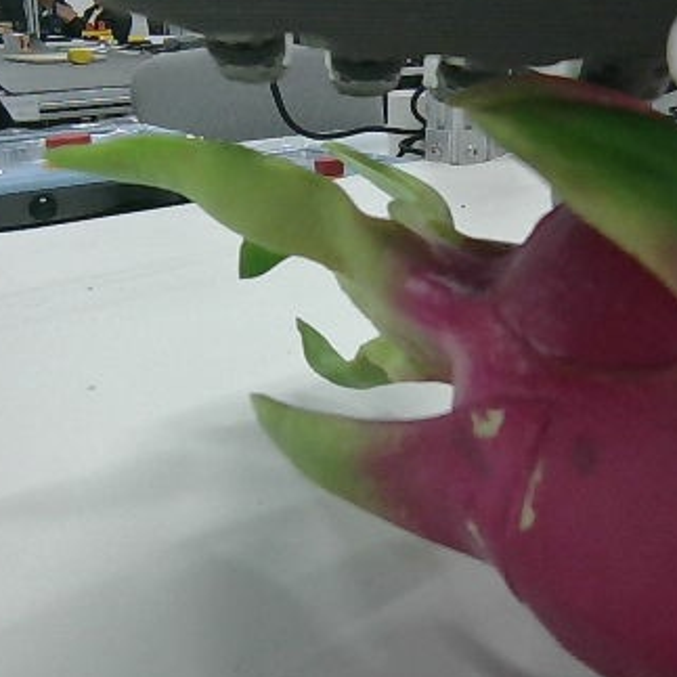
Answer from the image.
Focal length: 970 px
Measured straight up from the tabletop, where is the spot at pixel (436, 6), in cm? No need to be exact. It's 12 cm up.
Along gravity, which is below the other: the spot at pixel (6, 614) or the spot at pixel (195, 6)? It's the spot at pixel (6, 614).
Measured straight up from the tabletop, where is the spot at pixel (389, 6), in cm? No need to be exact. It's 12 cm up.
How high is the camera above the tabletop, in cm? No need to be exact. The camera is at 12 cm.
